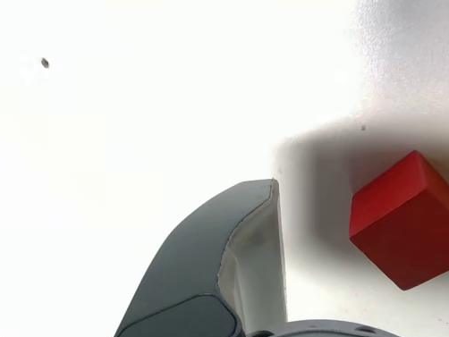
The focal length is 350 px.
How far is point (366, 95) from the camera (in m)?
0.159
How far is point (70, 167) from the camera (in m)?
0.223
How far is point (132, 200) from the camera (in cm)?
22.5
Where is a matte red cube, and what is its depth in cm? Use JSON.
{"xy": [413, 227], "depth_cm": 14.4}
